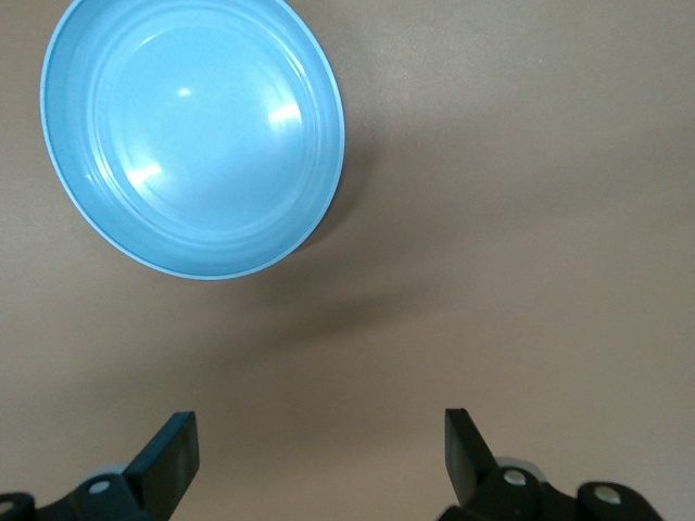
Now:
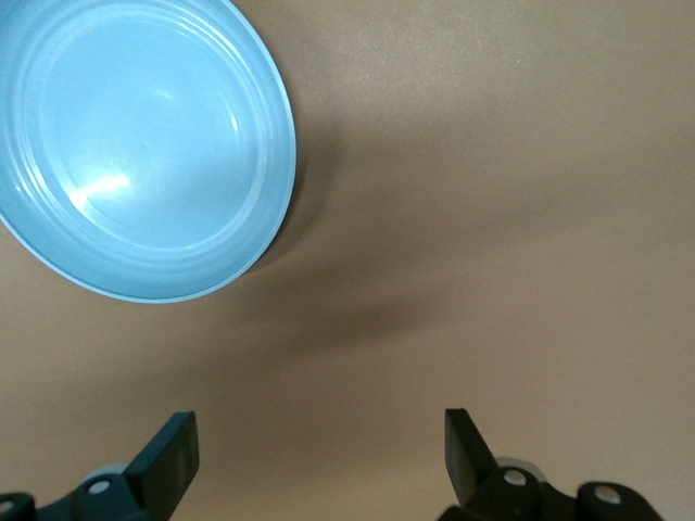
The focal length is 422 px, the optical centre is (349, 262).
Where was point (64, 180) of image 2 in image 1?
[127, 167]
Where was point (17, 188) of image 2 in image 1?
[88, 175]
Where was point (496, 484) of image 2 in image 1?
on the gripper
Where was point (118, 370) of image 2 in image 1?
[167, 346]
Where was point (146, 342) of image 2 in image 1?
[193, 319]
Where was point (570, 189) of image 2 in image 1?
[586, 175]
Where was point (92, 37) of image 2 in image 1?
[160, 39]
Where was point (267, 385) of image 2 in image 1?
[305, 359]
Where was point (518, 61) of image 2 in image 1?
[540, 61]
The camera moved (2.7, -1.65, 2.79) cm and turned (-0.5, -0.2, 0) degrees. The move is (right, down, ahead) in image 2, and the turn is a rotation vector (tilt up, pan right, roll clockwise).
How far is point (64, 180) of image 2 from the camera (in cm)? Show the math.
Match in image 1: (127, 167)
Lens distortion: small
Without the rotation = (127, 167) rotated by (0.5, 0.2, 0) degrees = (128, 163)
Shift in x = 128 − 64 = 64 px
Pixels from centre = 128 − 349 = -221 px
Depth = (focal length × move right − pixels from centre × move ahead) ÷ shift = (422 × 2.7 − (-221) × 2.79) ÷ 64 = (1139.4 − (-616.59)) ÷ 64 = 1755.99 ÷ 64 = 27.4 cm
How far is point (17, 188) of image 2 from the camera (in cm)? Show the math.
Match in image 1: (88, 175)
Lens distortion: small
Without the rotation = (88, 175) rotated by (0.5, 0.2, 0) degrees = (90, 171)
Shift in x = 90 − 17 = 73 px
Pixels from centre = 90 − 349 = -259 px
Depth = (focal length × move right − pixels from centre × move ahead) ÷ shift = (422 × 2.7 − (-259) × 2.79) ÷ 73 = (1139.4 − (-722.61)) ÷ 73 = 1862.01 ÷ 73 = 25.5 cm
